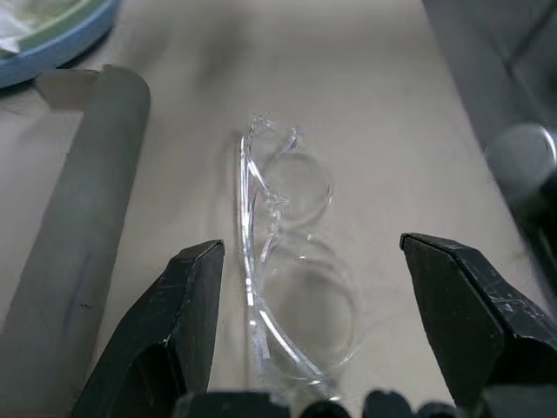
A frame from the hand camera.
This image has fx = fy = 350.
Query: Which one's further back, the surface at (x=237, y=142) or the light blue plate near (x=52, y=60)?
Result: the light blue plate near (x=52, y=60)
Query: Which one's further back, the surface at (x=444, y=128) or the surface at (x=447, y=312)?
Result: the surface at (x=444, y=128)
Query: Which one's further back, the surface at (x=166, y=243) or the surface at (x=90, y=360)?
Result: the surface at (x=166, y=243)
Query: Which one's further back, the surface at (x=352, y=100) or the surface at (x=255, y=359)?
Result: the surface at (x=352, y=100)
